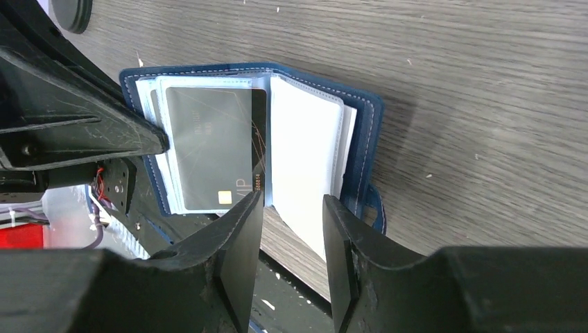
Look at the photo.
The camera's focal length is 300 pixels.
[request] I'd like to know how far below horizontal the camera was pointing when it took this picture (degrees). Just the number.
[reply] 51
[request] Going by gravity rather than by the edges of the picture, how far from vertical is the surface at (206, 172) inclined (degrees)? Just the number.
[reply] 41
